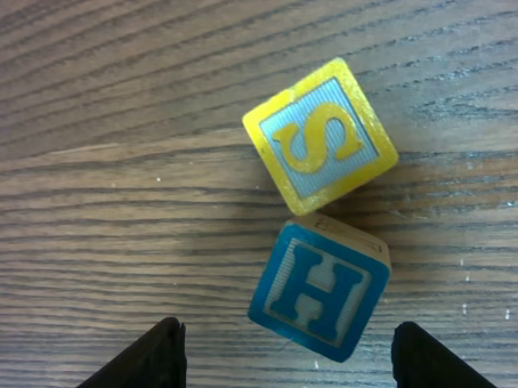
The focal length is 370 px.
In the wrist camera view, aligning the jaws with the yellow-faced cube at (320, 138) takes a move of 0.6 centimetres right and 4.7 centimetres up.
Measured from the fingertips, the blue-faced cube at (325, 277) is 1.7 centimetres away.
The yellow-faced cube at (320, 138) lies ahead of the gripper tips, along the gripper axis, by 2.0 centimetres.
